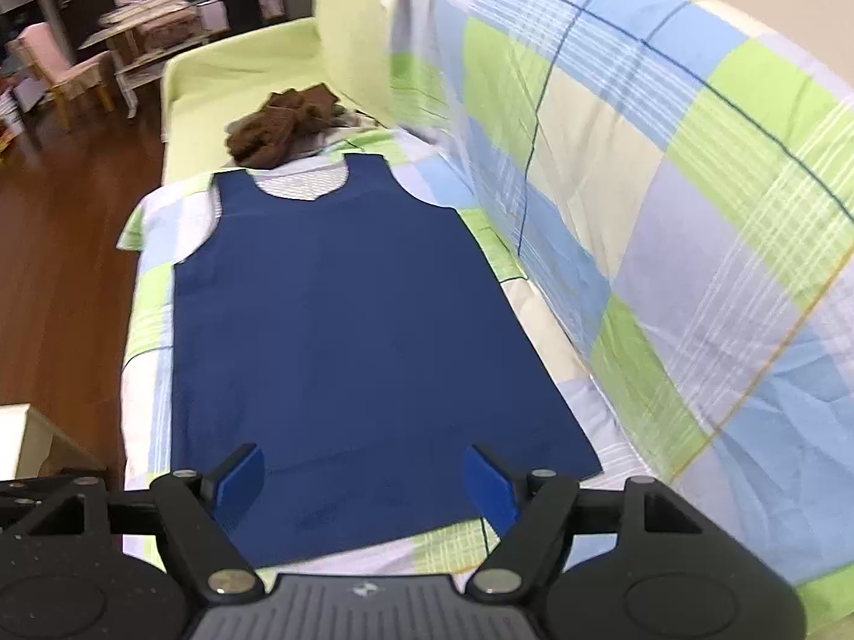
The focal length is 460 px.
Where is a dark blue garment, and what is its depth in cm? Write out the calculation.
Position in the image: (346, 331)
Endpoints: (172, 393), (507, 301)
Size in the image = sqrt((507 - 172)**2 + (393 - 301)**2) = 347 px
True size ~ 43.1 cm
Depth = focal length * true size / size in the image = 460 * 43.1 / 347 = 57.1 cm
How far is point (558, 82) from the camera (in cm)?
36.3
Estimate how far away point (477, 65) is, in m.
0.471
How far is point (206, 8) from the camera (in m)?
2.225
